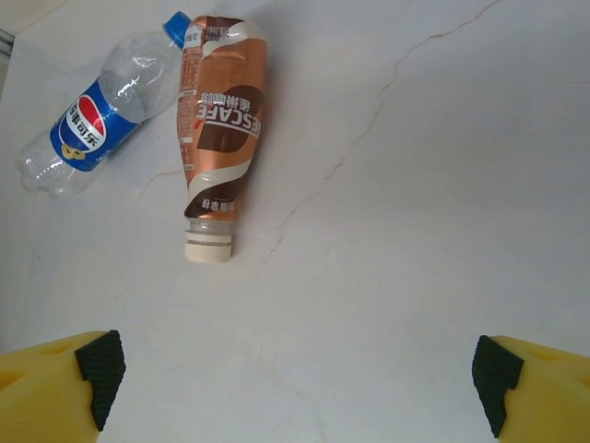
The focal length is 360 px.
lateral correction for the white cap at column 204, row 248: Left
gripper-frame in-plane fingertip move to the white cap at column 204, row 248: Left 0.06 m / down 0.05 m
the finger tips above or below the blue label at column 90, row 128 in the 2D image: Below
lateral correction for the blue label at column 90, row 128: Left
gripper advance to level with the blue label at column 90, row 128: 0.25 m
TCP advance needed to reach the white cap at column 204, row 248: 0.14 m
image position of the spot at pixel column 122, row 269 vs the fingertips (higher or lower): Higher
